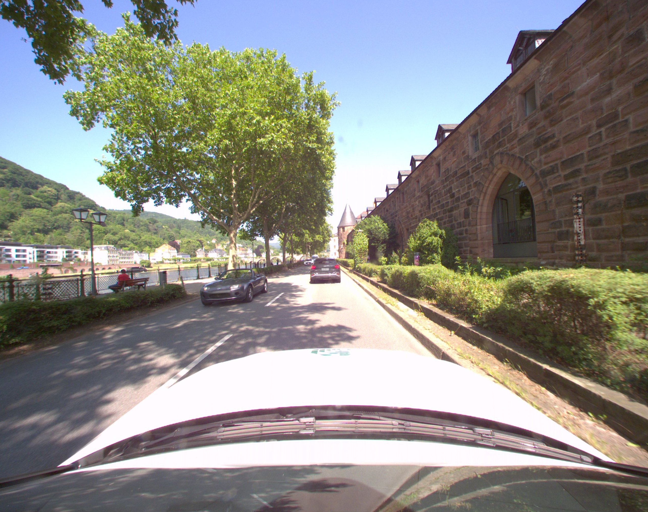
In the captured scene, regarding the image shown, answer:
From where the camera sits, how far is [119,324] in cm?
674

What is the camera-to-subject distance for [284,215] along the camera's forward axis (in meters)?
39.0

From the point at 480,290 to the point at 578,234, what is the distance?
24.4ft

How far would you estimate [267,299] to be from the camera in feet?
29.9

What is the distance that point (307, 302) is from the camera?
26.8ft

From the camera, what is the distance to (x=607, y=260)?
7.58m

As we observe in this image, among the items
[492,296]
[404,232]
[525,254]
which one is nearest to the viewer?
[492,296]

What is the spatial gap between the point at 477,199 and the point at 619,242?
23.3ft

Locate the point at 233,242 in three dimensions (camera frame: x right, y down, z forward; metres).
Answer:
(-7.94, -1.16, 21.76)

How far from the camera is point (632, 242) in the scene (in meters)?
6.88

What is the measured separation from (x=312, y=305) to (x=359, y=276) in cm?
917

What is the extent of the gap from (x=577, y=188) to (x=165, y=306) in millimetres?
15041

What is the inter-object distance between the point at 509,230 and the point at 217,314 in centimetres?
1517

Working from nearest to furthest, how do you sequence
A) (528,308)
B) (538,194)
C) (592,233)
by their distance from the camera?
(528,308), (592,233), (538,194)

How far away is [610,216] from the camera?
7454mm

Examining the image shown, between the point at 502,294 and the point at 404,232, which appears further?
the point at 404,232

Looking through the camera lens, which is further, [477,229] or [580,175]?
[477,229]

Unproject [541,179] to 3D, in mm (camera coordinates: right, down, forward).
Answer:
(8707, -3004, 9719)

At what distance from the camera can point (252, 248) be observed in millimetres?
32665

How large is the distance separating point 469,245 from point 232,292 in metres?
13.6

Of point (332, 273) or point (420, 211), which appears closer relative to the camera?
point (332, 273)

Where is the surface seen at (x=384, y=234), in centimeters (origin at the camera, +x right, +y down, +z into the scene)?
(728, -251, 2934)

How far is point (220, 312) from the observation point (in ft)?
24.2
